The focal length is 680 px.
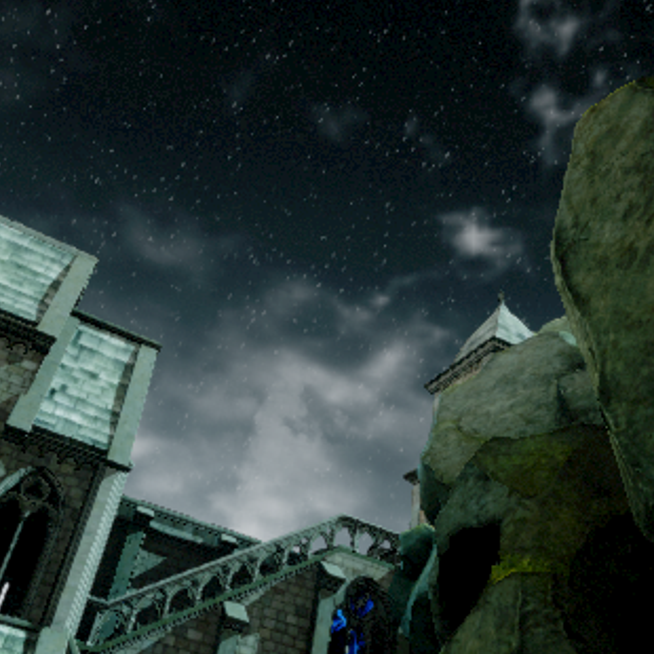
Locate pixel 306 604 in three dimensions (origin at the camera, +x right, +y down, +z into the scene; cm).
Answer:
(-71, 952, 2202)

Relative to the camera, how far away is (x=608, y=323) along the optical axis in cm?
693

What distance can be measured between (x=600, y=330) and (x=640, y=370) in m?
0.81

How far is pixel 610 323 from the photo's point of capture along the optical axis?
690cm

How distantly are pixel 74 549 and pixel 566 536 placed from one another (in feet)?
50.9

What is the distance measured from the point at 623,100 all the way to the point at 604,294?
2559mm

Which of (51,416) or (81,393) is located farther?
(81,393)

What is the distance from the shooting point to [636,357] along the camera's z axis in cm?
638

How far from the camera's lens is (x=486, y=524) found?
830 centimetres

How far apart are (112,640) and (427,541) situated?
9613mm

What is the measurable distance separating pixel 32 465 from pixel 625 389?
17.9 meters

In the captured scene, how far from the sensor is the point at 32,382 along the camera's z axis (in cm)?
2105

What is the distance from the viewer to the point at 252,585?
21243 millimetres

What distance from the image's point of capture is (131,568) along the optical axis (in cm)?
2204

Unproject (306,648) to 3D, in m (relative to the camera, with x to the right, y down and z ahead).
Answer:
(-0.68, 10.65, 21.12)

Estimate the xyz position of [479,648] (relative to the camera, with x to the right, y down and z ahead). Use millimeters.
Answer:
(1507, 3205, 6432)

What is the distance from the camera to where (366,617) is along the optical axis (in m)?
22.9

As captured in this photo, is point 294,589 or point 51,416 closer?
point 51,416

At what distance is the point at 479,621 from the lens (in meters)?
6.68

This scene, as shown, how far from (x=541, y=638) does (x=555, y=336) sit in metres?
9.85
